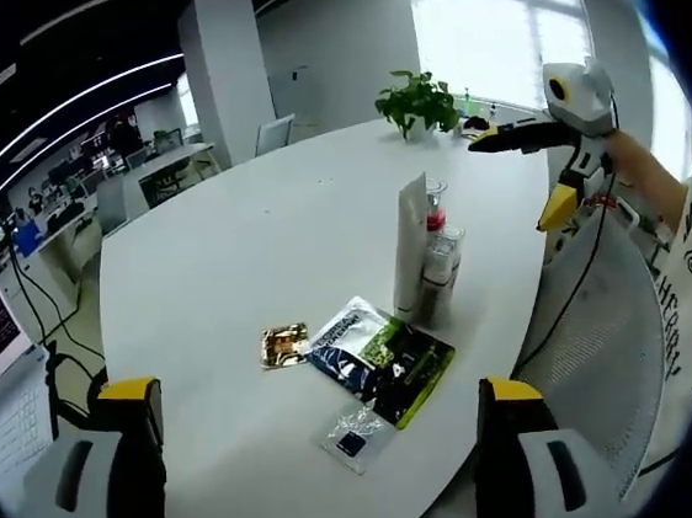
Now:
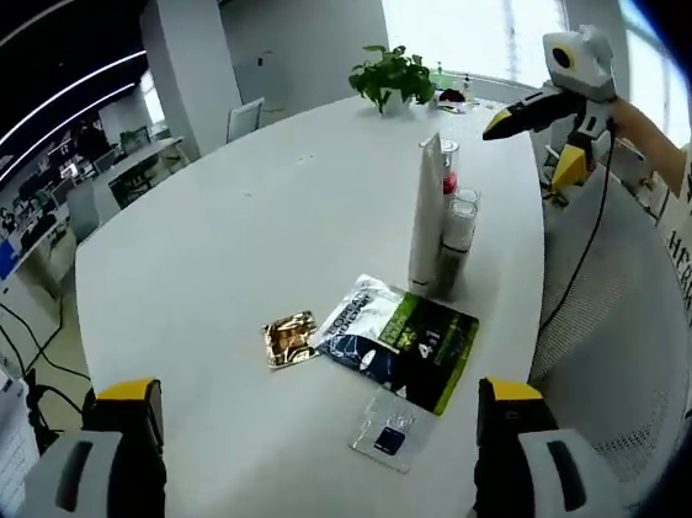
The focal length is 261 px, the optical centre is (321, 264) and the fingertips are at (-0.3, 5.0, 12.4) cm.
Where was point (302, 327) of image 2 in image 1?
[295, 336]
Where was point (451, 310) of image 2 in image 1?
[430, 337]
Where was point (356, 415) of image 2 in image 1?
[327, 418]
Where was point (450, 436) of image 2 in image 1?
[409, 446]
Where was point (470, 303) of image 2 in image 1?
[451, 332]
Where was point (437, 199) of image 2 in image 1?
[418, 237]
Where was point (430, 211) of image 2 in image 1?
[409, 247]
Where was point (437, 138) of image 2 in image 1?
[423, 179]
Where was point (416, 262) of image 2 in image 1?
[399, 291]
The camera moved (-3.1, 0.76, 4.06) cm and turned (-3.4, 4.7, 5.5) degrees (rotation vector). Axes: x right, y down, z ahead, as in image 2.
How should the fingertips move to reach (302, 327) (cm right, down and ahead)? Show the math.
Same point in image 1: (295, 336)
Lens distortion: small
Without the rotation = (295, 336) rotated by (3.4, -4.7, -5.5) degrees = (280, 323)
Shift in x = 280 - 302 = -22 px
Pixels from centre = 280 - 321 = -41 px
Depth = (focal length · move right - pixels from centre · move ahead) / shift = (261 · (-3.1) - (-41) · 4.06) / (-22) = (-809.1 - (-166.46)) / (-22) = -642.64 / (-22) = 29.2 cm
Right of the camera = (x - centre x) · depth / focal length = (302 - 321) · 29.2 / 261 = -2.1 cm
Down from the camera = (y - centre y) · depth / focal length = (327 - 264) · 29.2 / 261 = 7.0 cm
Offset = (right, down, depth) - fingertips = (-2.1, 7.0, 29.2) - (-0.3, 5.0, 12.4) = (-1.8, 2.0, 16.8) cm
Is that point where the fingertips would close? no
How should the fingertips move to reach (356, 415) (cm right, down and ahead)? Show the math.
Same point in image 1: (327, 418)
Lens distortion: noticeable, but triangulation still works here
Without the rotation = (327, 418) rotated by (3.4, -4.7, -5.5) degrees = (319, 397)
Shift in x = 319 - 356 = -37 px
Pixels from centre = 319 - 321 = -2 px
Depth = (focal length · move right - pixels from centre · move ahead) / shift = (261 · (-3.1) - (-2) · 4.06) / (-37) = (-809.1 - (-8.12)) / (-37) = -800.98 / (-37) = 21.6 cm
Right of the camera ≈ 3.4 cm
Down from the camera ≈ 14.3 cm
Offset = (right, down, depth) - fingertips = (3.4, 14.3, 21.6) - (-0.3, 5.0, 12.4) = (3.7, 9.3, 9.2) cm
Is that point where the fingertips would close? no
